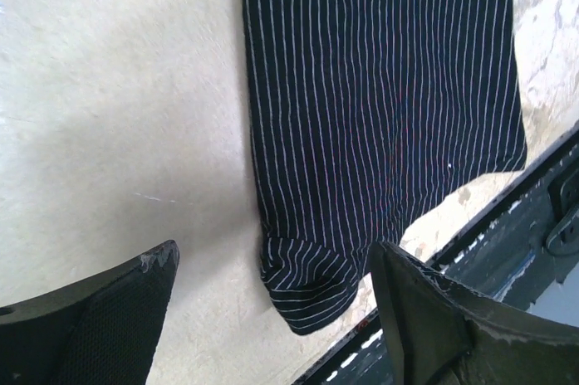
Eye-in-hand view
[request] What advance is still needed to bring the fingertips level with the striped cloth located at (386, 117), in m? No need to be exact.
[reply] 0.08
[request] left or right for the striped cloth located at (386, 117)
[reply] right
